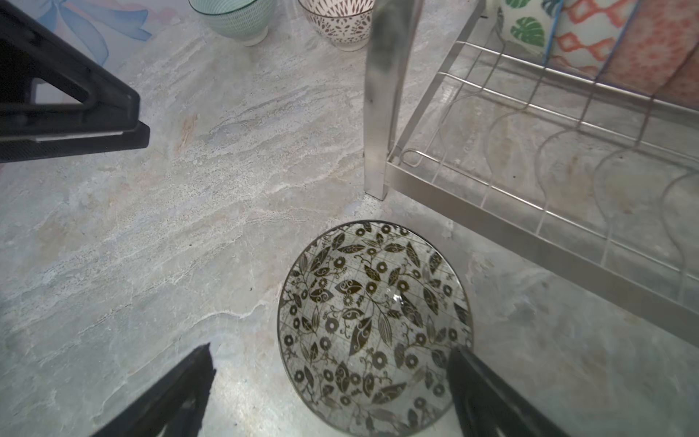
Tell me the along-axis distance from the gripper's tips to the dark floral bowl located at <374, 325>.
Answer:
79 mm or so.
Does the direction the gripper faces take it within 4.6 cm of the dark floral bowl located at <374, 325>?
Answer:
nope
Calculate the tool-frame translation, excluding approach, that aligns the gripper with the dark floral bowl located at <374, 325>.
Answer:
Move 38 mm right and 75 mm down.
